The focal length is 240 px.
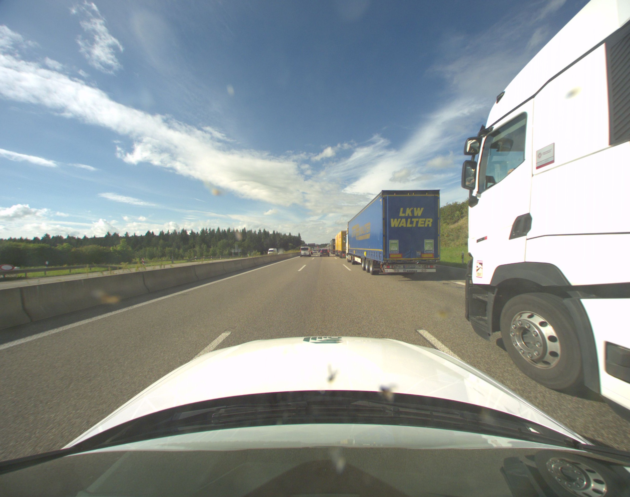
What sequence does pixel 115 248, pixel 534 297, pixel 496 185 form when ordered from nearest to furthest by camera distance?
pixel 534 297 → pixel 496 185 → pixel 115 248

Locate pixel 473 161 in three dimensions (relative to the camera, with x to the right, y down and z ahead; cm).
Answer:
(229, -127, 351)

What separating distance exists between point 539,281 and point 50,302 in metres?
9.64

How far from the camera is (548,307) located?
7.97ft

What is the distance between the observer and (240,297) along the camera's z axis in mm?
7677

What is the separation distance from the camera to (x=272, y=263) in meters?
26.0

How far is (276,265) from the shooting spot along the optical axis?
2371 centimetres

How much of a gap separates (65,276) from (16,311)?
24131 mm

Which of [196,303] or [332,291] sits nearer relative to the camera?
[196,303]

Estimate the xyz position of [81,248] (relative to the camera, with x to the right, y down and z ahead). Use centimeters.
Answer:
(-4019, 19, 3985)

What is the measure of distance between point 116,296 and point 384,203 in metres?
10.4

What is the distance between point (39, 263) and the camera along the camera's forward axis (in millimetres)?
35308

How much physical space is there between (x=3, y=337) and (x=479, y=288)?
8651 millimetres

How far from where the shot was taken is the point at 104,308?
668 cm

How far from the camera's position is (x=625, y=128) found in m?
1.75

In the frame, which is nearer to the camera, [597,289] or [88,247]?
[597,289]

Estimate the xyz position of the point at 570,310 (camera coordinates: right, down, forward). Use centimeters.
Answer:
(228, 57, 214)

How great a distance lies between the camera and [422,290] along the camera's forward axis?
8.21 m

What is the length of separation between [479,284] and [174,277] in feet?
37.7

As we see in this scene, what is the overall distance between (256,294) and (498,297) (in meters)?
6.71

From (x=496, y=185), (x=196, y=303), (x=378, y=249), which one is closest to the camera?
(x=496, y=185)

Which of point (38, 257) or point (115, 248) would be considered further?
point (115, 248)

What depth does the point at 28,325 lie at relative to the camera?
5.26 meters
